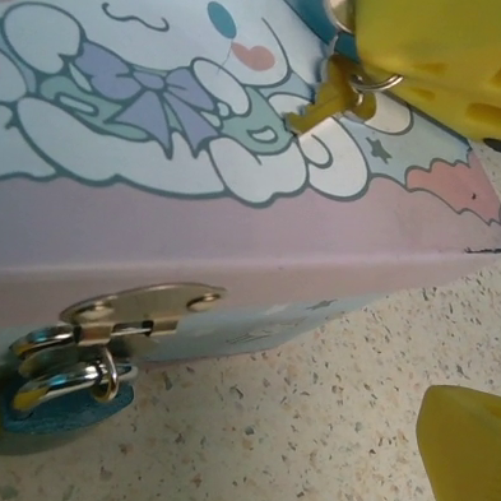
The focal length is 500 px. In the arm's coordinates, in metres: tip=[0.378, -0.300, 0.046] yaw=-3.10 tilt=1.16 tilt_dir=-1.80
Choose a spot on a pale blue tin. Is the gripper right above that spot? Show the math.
Pale blue tin: pixel (167, 77)
Where the gripper would land: (124, 442)
Gap right in the picture ≈ -0.030 m (as if seen from straight overhead; perspective puts the point's pixel right of the landing spot)
Gap up in the picture ≈ 0.031 m
Picture right, in the arm's axes = (cos(yaw), sin(yaw)) = (cos(-3.10), sin(-3.10)) = (-0.999, -0.042)
Picture up, in the arm's axes = (-sin(yaw), cos(yaw)) = (0.042, -0.999)
Move = gap right × picture right + gap up × picture up = -0.030 × (-0.999, -0.042) + 0.031 × (0.042, -0.999) = (0.031, -0.030) m
New position = tip + move = (0.378, -0.300) + (0.031, -0.030) = (0.409, -0.330) m
Length of the move = √(0.031² + (-0.030)²) = 0.043 m
Lined up (within 0.02 m)? 0.043 ≥ 0.02, so no
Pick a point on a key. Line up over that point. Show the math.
Key: pixel (330, 110)
Where the gripper would land: (124, 442)
Gap right in the picture ≈ 0.000 m
Gap up in the picture ≈ 0.040 m
Picture right, in the arm's axes = (cos(yaw), sin(yaw)) = (cos(-3.10), sin(-3.10)) = (-0.999, -0.042)
Picture up, in the arm's axes = (-sin(yaw), cos(yaw)) = (0.042, -0.999)
Move = gap right × picture right + gap up × picture up = 0.000 × (-0.999, -0.042) + 0.040 × (0.042, -0.999) = (0.002, -0.040) m
New position = tip + move = (0.378, -0.300) + (0.002, -0.040) = (0.380, -0.340) m
Length of the move = √(0.002² + (-0.040)²) = 0.040 m
Lined up already (within 0.02 m)? 0.040 ≥ 0.02, so no
